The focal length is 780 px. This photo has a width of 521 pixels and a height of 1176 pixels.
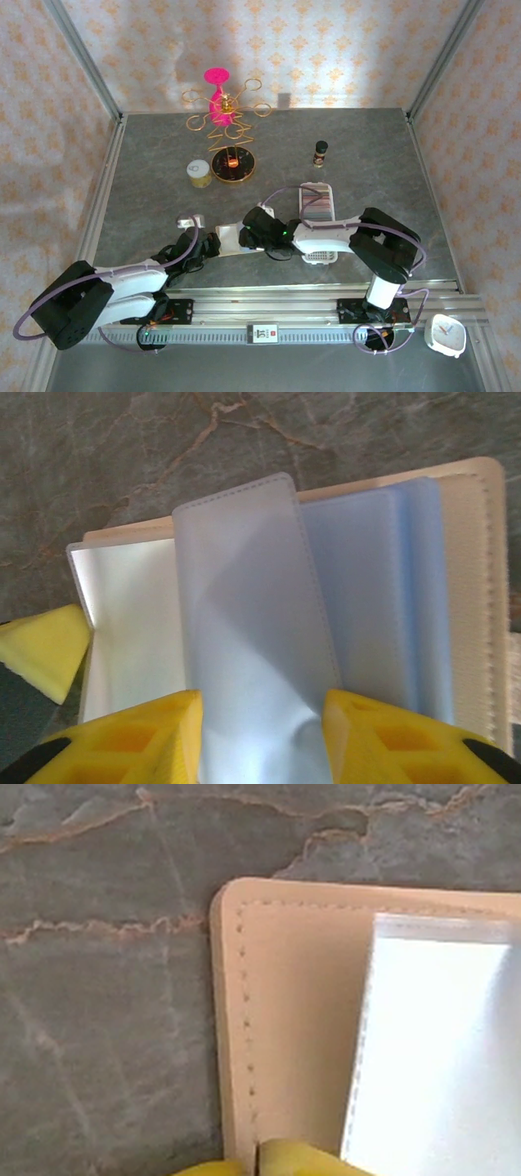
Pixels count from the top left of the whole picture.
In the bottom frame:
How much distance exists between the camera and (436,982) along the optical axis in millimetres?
119

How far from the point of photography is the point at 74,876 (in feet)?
0.309

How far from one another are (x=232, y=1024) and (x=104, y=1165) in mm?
23

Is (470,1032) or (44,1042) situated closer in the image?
(44,1042)

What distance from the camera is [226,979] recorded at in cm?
10.2

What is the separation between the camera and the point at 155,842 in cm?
10.0

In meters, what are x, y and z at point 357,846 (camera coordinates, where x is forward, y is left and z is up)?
(0.118, -0.015, 0.020)

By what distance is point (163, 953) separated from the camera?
99mm

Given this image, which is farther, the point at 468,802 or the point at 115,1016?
the point at 468,802

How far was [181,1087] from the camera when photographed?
9.8cm

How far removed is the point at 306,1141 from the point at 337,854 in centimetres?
4.1

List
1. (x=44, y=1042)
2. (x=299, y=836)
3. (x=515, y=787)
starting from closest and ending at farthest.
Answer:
1. (x=44, y=1042)
2. (x=299, y=836)
3. (x=515, y=787)

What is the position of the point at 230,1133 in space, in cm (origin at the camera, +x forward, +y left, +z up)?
(10.0, 0.4, -1.9)

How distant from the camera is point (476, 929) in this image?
12.5 cm

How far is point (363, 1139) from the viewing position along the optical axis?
11.0 centimetres

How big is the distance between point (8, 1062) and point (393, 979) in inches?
2.20

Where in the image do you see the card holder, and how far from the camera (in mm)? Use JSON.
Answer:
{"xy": [282, 997], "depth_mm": 106}
